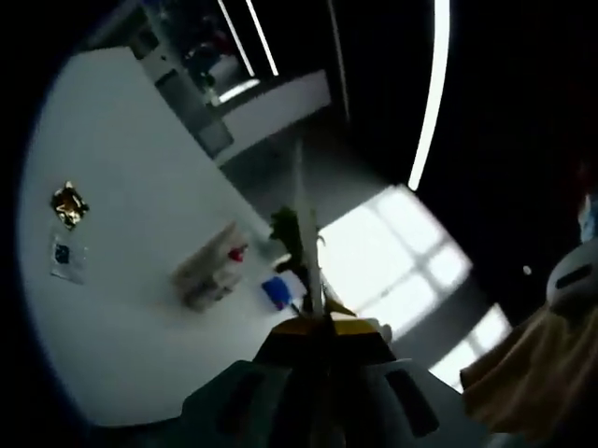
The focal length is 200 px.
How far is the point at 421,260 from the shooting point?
231.9cm

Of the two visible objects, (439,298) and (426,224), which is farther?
(426,224)

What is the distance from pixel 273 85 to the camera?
2.166 m

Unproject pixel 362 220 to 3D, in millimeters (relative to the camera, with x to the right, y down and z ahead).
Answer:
(598, -120, 2636)

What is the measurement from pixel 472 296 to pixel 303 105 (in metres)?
3.684

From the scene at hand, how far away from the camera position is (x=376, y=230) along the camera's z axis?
2564 mm

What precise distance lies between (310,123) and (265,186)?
5.087 ft

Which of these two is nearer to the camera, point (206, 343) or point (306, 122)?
point (206, 343)

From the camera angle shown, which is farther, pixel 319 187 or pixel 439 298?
pixel 319 187

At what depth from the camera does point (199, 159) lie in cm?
83.5

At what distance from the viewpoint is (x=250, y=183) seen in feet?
9.957

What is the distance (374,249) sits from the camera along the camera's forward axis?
8.111 ft

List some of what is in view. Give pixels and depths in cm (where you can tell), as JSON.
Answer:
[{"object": "white table", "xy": [121, 187]}, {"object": "skincare tubes", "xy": [207, 269], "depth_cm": 31.7}]

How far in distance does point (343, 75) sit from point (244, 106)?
143.0 centimetres

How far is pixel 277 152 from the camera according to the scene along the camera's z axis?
10.452 ft

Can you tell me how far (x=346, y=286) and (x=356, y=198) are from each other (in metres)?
1.224

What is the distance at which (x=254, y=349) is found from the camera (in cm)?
40.3

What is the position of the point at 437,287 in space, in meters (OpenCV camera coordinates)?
(1.553, 0.755, 2.153)
